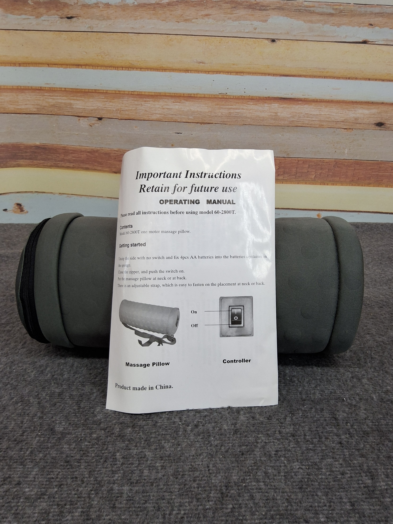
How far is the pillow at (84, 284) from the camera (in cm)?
38.0
